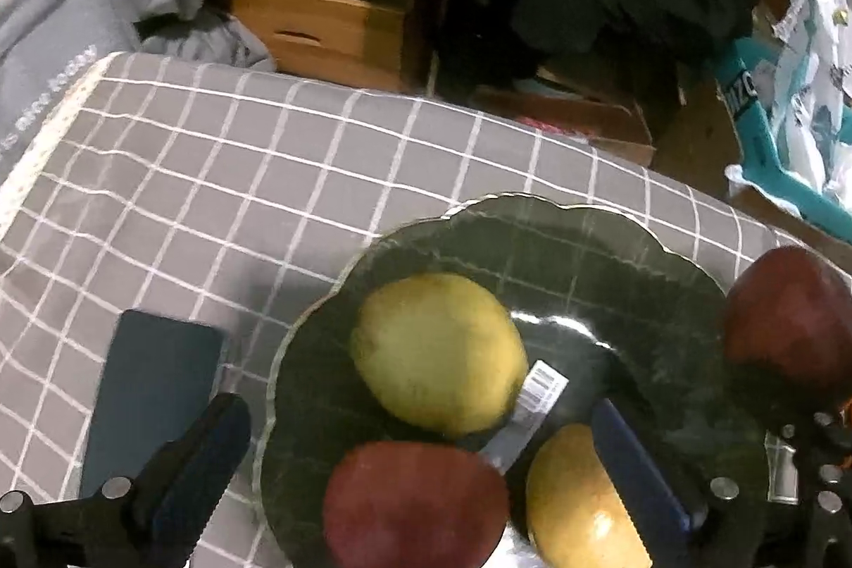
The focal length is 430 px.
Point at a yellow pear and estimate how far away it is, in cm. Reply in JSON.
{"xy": [435, 346], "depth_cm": 16.5}
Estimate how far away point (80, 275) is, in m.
0.21
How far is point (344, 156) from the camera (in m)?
0.25
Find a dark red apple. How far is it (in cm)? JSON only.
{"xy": [412, 514], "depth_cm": 13.3}
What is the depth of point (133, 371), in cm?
19.5
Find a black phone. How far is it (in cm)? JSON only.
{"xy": [161, 368], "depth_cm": 19.9}
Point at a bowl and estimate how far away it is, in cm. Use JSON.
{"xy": [599, 301], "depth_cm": 22.8}
